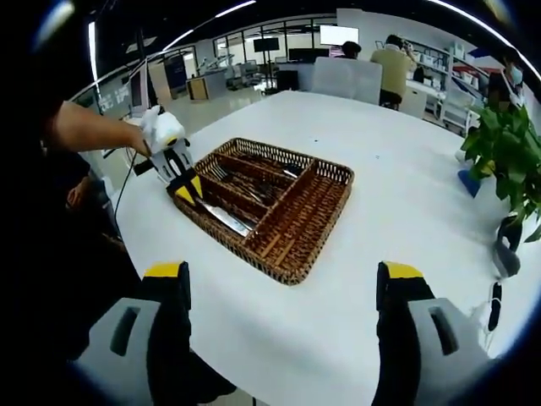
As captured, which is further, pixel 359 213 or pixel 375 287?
pixel 359 213

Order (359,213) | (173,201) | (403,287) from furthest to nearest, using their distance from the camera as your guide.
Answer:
(173,201) → (359,213) → (403,287)

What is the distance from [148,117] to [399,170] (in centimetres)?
58.1

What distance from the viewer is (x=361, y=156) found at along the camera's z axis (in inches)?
18.28

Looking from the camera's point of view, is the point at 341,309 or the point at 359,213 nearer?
the point at 341,309

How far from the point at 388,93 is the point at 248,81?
4.379 metres

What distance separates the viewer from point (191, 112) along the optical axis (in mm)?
3716

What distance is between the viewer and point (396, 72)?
1.390 metres

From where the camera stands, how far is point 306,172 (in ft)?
1.199

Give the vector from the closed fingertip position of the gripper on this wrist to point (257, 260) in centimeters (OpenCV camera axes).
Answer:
(-4.3, 4.7, 10.8)

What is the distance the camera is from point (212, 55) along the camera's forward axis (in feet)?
15.586

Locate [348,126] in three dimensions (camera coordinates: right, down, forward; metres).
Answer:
(0.262, -0.236, 0.620)

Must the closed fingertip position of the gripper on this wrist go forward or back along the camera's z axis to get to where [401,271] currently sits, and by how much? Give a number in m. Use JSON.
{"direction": "back", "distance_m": 0.049}

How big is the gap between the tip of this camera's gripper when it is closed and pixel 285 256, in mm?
156

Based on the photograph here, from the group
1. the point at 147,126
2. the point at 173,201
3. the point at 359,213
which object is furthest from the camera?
the point at 173,201

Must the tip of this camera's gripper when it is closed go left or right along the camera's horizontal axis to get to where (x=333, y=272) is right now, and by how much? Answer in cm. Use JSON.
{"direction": "right", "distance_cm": 7.2}

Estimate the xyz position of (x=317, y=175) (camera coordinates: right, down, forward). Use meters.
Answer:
(0.087, -0.030, 0.407)

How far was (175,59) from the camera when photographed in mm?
4173

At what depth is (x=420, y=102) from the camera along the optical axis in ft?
5.580

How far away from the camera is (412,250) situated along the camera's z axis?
246mm

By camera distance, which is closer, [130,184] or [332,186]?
[332,186]

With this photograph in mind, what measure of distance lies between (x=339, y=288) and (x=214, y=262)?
20.9 cm

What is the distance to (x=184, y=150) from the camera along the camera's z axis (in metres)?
0.327

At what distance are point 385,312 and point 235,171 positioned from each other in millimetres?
432

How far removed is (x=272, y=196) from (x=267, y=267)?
0.171 m

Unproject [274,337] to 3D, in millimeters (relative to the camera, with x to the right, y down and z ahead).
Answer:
(-8, 203, 182)

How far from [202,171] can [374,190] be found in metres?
0.424
